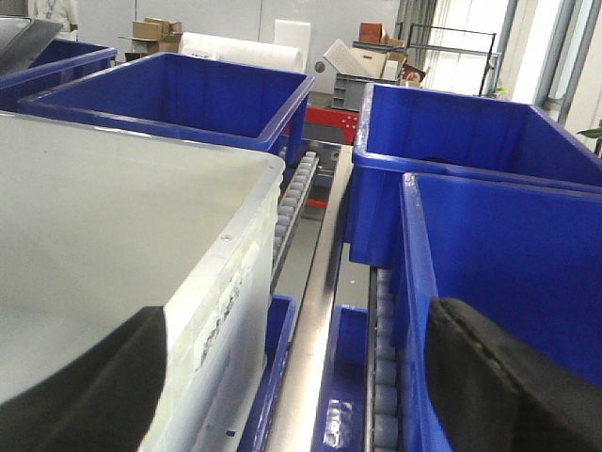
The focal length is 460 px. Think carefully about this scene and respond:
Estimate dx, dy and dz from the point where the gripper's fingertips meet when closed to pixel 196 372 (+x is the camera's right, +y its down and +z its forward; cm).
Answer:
(-5.4, 5.3, 11.9)

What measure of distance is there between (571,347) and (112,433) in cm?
60.6

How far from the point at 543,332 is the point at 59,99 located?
749 mm

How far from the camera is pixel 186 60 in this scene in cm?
103.3

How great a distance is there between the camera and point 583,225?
55.3cm

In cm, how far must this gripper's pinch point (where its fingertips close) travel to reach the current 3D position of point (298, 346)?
36.4

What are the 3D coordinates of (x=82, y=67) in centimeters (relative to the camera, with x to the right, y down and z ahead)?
(-45.1, -29.3, 96.7)

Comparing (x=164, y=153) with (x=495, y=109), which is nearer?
(x=164, y=153)

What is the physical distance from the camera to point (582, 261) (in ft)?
1.870

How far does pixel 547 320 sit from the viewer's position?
59.6 centimetres

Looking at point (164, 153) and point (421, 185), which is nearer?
point (164, 153)

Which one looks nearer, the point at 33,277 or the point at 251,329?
the point at 251,329

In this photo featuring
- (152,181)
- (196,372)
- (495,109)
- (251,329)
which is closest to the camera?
(196,372)

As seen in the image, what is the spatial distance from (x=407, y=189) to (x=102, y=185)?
320 mm

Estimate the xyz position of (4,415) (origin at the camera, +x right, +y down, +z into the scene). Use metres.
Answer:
(-0.044, 0.031, 0.070)

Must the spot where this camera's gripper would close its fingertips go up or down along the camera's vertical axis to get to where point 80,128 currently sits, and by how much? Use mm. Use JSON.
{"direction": "up", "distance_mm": 101}

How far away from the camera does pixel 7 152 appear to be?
42.9 centimetres

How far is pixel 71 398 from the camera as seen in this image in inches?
2.98

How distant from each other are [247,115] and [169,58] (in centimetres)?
21.0

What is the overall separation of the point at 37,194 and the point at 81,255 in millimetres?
70

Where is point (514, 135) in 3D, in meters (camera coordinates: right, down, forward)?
(0.437, -0.155, 0.976)

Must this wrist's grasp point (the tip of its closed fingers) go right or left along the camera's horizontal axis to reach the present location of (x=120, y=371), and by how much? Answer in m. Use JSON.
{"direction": "left", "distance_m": 0.033}

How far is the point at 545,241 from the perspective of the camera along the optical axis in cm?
56.7

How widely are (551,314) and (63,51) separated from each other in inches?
42.82

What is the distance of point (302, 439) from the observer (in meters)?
0.365

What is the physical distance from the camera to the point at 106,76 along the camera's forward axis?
2.729ft

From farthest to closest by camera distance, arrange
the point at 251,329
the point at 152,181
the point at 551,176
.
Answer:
the point at 551,176, the point at 152,181, the point at 251,329
